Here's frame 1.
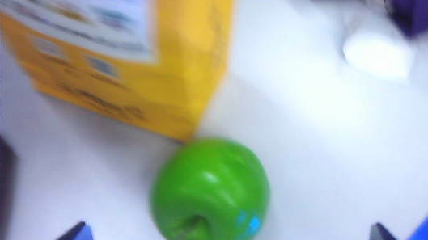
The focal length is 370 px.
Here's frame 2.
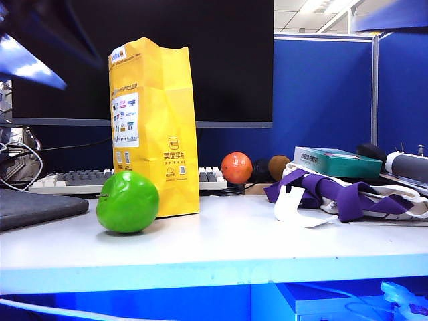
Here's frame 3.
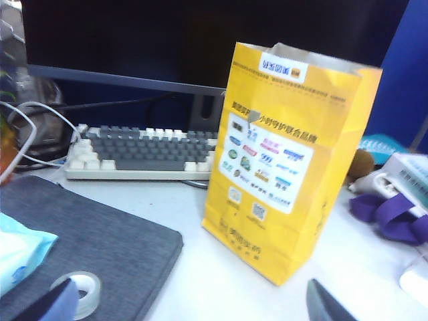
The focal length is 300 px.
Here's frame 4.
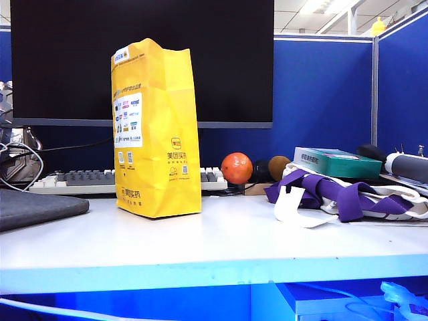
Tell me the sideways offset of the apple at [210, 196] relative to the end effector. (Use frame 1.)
left 25mm

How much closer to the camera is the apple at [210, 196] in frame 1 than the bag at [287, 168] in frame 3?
108mm

